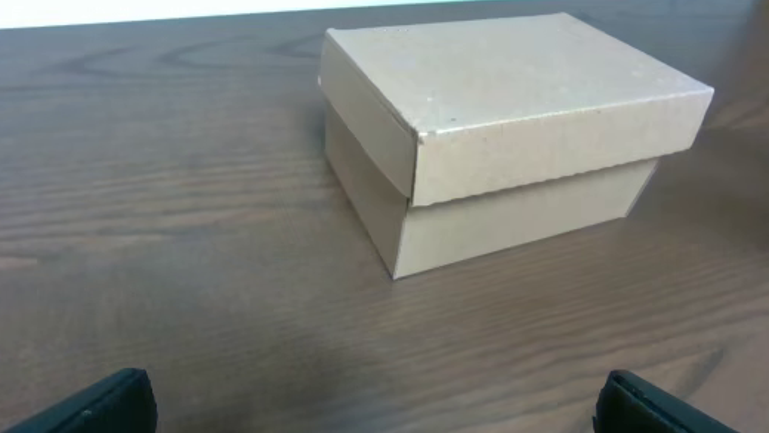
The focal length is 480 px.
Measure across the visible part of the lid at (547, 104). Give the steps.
Actual span ≈ 21.5 cm
Edge pixels: (343, 120), (710, 93)
Apparent span = √((710 − 343)² + (120 − 93)²) = 368 px
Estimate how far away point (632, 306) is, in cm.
29.3
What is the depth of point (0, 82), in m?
0.415
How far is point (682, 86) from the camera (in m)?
0.276
